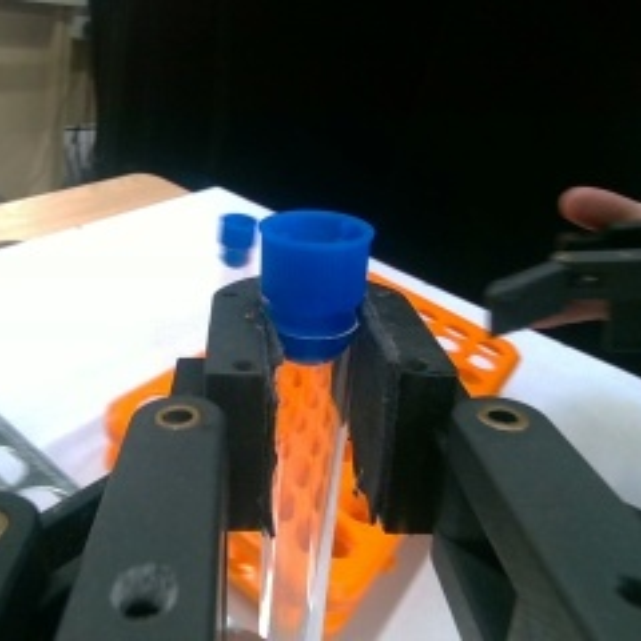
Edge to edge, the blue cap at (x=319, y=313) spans 1.6 cm.
